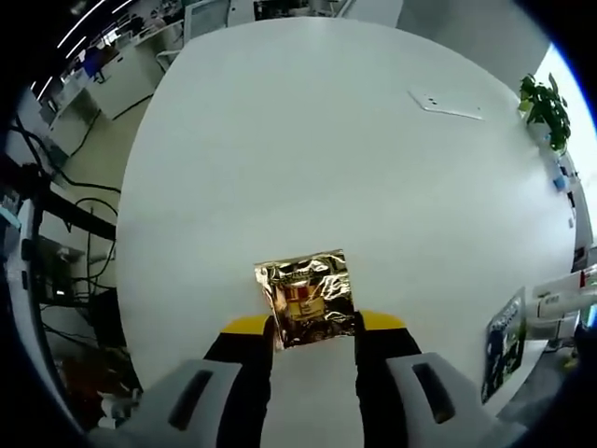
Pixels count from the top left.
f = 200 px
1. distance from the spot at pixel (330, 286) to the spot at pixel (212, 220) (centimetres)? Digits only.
11.2
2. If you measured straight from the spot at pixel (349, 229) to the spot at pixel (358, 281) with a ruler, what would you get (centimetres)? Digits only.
4.3
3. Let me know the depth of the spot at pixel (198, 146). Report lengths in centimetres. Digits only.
18.6
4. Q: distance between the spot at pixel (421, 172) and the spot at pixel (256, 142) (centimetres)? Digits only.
17.6
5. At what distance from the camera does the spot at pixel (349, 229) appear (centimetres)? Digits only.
15.9
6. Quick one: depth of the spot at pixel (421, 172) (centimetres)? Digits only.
17.9
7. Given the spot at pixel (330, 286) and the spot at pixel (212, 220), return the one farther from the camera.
spot at pixel (212, 220)
